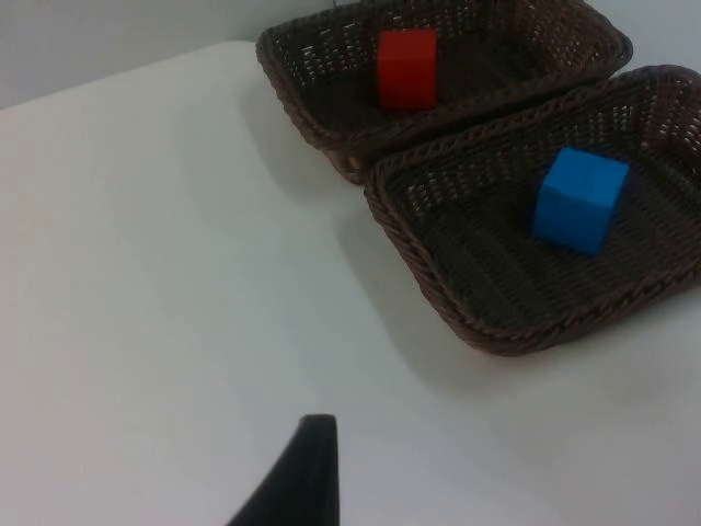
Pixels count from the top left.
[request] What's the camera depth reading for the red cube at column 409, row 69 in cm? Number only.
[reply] 57.8
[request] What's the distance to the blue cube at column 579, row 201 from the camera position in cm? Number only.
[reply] 46.6
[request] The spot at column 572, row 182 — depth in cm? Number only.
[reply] 47.4
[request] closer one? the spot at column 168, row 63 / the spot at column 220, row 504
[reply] spot at column 220, row 504
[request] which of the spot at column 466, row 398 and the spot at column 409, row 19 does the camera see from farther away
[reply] spot at column 409, row 19
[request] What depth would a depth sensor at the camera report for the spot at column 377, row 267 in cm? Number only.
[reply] 51.9
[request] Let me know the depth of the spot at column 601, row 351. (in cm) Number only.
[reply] 45.8
